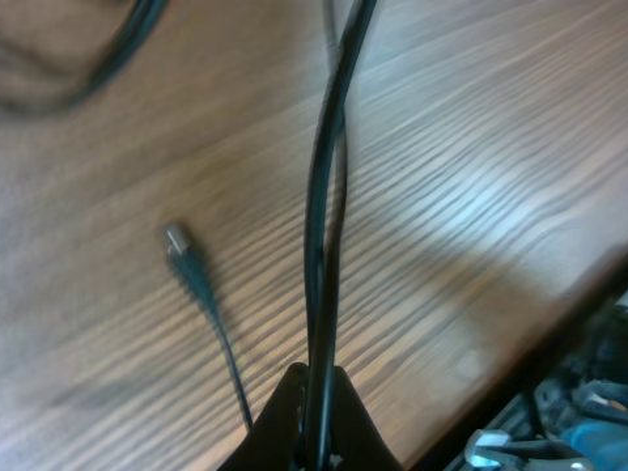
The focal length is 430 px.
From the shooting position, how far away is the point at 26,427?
0.188m

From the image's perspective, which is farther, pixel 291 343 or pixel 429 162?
pixel 429 162

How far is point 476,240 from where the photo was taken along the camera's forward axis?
0.296 metres

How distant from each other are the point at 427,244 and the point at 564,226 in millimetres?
146

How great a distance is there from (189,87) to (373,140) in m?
0.104

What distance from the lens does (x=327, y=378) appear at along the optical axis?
0.083m

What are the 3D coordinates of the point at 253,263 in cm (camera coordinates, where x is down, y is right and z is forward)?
(1.5, -3.2, 22.3)

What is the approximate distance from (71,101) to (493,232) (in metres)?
0.268

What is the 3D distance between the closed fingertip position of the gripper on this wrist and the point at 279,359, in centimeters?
15.2

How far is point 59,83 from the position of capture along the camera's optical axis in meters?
0.170

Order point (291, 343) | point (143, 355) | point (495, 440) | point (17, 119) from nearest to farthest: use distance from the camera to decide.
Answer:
point (17, 119), point (143, 355), point (291, 343), point (495, 440)

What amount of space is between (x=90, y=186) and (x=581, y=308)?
1.300 feet

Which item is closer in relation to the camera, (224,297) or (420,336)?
(224,297)

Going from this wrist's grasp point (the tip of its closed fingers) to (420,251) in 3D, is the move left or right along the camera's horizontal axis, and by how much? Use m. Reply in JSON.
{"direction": "right", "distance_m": 0.069}

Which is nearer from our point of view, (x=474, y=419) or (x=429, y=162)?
(x=429, y=162)

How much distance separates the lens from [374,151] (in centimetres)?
24.4

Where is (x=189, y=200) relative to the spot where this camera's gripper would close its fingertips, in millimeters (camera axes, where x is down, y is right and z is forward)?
(-50, -60, 107)

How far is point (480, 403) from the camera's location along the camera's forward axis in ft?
1.094

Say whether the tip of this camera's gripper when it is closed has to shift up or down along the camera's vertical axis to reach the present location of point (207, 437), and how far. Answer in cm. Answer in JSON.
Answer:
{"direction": "down", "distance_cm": 7.6}

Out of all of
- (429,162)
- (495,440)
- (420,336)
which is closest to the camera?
(429,162)

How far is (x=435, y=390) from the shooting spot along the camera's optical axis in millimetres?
306

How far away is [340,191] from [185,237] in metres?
0.088

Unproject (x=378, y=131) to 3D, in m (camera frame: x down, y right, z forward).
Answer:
(-0.059, 0.037, 0.242)

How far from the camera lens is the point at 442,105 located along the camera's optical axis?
0.260 metres

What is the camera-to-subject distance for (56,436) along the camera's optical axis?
0.195 m

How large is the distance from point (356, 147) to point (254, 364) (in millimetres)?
133

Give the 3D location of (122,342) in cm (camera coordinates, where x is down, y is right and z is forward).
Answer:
(5.0, -9.0, 20.0)
